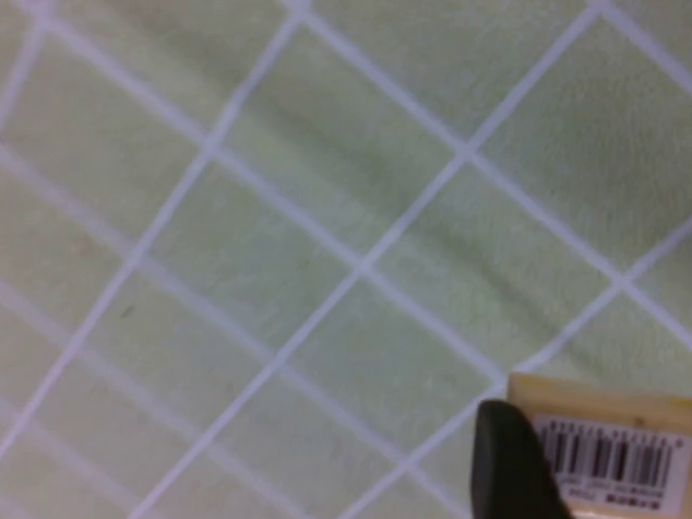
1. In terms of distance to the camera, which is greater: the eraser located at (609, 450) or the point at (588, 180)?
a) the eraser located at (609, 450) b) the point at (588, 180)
b)
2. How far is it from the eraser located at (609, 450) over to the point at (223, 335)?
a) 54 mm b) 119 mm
b)
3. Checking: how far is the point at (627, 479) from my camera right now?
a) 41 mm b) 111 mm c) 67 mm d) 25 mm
b)
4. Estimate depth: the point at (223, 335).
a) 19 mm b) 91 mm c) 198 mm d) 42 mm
c)
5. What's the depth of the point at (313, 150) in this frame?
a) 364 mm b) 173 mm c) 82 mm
b)
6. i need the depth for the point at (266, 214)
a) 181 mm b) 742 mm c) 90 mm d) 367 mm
a)
